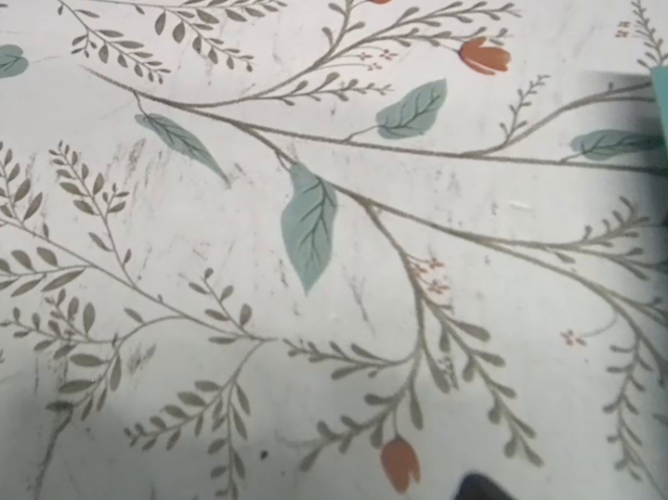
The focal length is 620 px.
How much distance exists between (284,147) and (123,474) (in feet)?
0.333

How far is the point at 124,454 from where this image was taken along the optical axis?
0.146 meters

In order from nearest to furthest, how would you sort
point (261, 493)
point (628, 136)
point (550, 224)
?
1. point (261, 493)
2. point (550, 224)
3. point (628, 136)

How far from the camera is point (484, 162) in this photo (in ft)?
0.669

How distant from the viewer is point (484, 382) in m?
0.169

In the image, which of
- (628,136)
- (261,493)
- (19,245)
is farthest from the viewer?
(628,136)

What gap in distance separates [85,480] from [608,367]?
12.3 cm

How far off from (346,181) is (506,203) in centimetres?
4.3

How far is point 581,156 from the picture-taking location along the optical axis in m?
0.210

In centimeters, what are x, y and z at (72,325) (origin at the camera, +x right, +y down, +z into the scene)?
(-6.9, 2.0, 15.9)

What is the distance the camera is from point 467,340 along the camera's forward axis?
0.572 ft

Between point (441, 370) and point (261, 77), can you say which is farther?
point (261, 77)

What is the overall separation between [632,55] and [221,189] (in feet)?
0.460

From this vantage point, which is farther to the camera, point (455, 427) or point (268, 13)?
point (268, 13)

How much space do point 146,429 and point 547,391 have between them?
9.3 centimetres

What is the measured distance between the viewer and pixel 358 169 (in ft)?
0.648

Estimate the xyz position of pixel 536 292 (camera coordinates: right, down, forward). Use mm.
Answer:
(47, 9, 184)

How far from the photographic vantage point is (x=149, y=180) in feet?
0.610

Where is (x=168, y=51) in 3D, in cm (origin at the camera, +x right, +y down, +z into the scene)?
(-5.9, -6.7, 21.6)

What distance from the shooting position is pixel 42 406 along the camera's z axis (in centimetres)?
14.8

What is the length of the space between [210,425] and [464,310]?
70 mm

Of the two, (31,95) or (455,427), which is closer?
(455,427)

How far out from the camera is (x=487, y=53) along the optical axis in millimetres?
230
